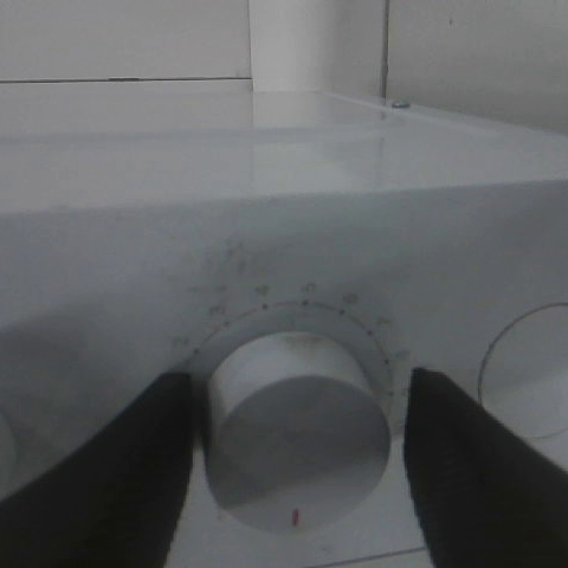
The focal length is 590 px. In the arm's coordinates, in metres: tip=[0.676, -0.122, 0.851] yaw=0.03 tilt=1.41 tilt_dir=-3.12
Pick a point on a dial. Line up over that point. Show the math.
Dial: at (294, 356)
Spot straight below the gripper: (296, 415)
Gap right in the picture: about 0.002 m
Gap up in the picture: about 0.015 m
Picture right, in the arm's axes = (cos(yaw), sin(yaw)) = (cos(0.03), sin(0.03)) = (1.000, 0.030)
Picture up, in the arm's axes = (-sin(yaw), cos(yaw)) = (-0.030, 1.000)
Move = gap right * picture right + gap up * picture up = 0.002 * (1.000, 0.030) + 0.015 * (-0.030, 1.000) = (0.002, 0.015) m
Target = tip + move = (0.676, -0.122) + (0.002, 0.015) = (0.678, -0.107) m
Length of the move = sqrt(0.002^2 + 0.015^2) = 0.015 m
Lined up to begin with (within 0.02 m)? 0.015 < 0.02, so yes
